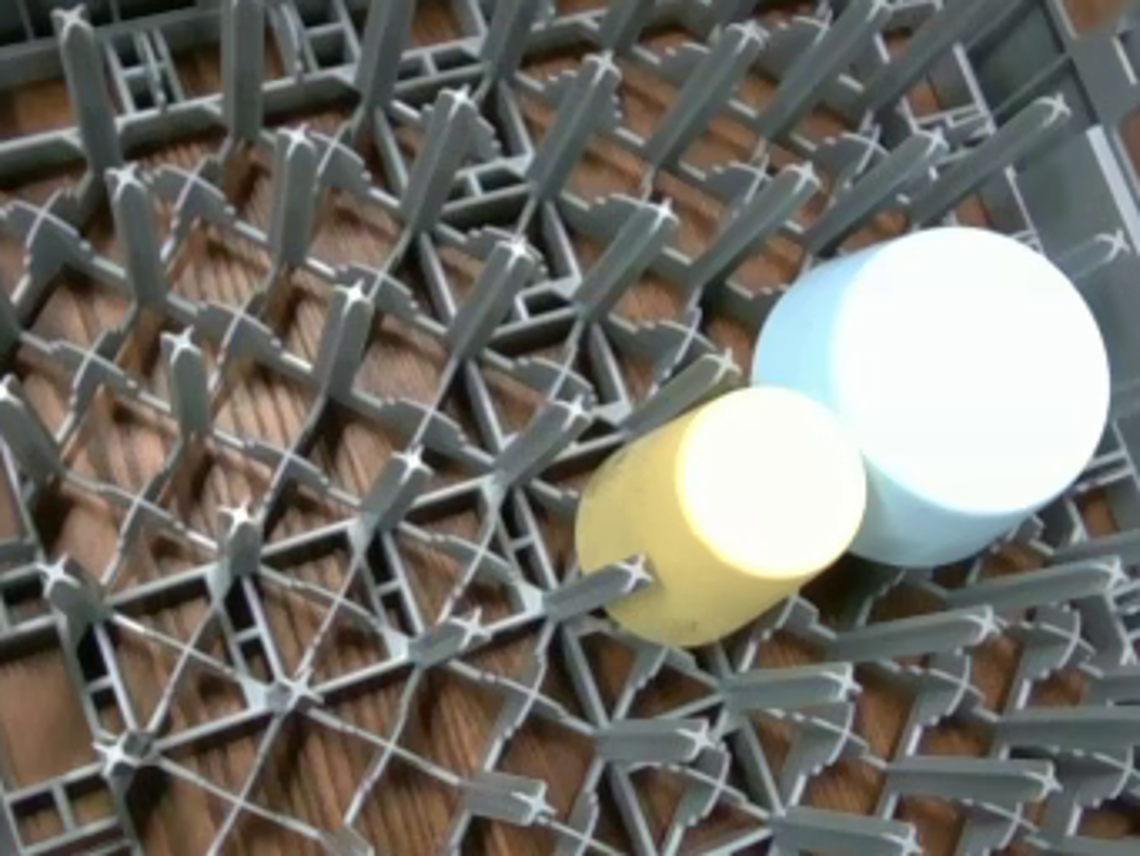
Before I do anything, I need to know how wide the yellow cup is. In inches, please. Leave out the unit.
2.7
